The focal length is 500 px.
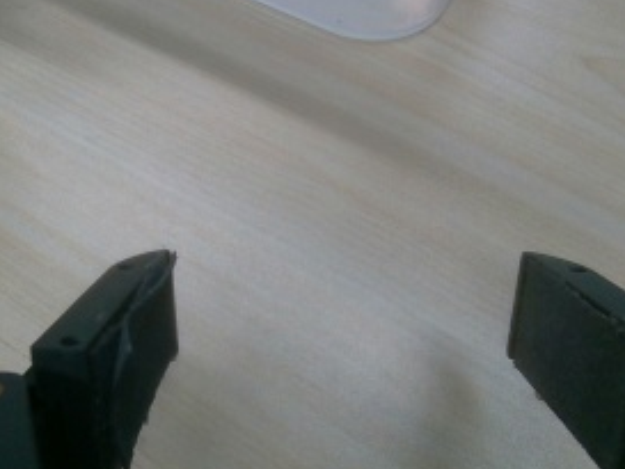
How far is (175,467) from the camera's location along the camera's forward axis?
10.7 cm

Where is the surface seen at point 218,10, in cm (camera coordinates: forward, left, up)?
(17.0, 3.2, 7.6)

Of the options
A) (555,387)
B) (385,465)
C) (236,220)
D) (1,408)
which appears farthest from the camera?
(236,220)

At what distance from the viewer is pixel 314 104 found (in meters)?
0.154

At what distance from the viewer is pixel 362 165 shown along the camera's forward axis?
5.70 inches

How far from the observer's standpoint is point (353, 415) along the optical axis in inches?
4.50

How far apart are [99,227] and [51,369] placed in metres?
0.076

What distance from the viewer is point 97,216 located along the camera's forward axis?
0.436 feet

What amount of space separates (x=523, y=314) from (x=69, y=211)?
0.115m

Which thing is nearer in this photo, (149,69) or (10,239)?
(10,239)

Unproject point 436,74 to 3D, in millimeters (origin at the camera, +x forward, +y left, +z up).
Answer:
(162, -39, 51)

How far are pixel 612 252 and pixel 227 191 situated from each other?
0.350 ft

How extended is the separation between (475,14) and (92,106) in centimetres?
13.0

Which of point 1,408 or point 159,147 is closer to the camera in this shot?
point 1,408

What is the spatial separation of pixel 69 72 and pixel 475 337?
0.469 ft

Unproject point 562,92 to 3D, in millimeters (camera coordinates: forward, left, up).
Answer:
(161, -79, 45)

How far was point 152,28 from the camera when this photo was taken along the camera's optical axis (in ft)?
0.539

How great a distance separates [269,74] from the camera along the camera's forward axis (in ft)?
0.519

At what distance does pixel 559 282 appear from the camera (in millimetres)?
84

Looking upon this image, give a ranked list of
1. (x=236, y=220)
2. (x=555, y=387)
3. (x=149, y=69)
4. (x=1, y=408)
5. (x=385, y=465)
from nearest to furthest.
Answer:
(x=1, y=408) → (x=555, y=387) → (x=385, y=465) → (x=236, y=220) → (x=149, y=69)

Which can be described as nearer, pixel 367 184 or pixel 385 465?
pixel 385 465

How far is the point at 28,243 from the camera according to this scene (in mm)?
128

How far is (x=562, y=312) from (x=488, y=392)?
0.043m
